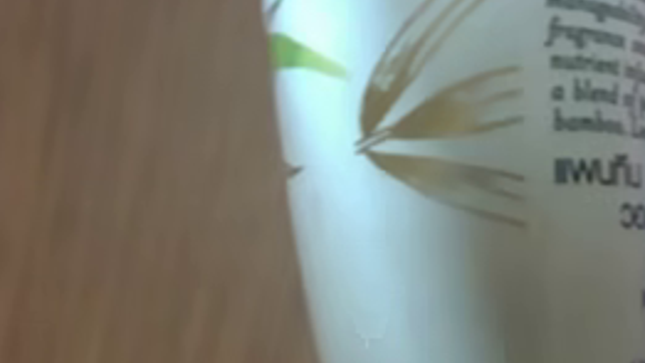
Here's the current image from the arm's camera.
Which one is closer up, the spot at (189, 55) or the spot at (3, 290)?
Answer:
the spot at (189, 55)
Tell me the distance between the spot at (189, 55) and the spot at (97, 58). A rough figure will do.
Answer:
approximately 24 millimeters
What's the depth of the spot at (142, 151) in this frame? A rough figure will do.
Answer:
approximately 216 millimeters
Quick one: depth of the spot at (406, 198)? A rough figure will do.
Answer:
approximately 61 millimeters
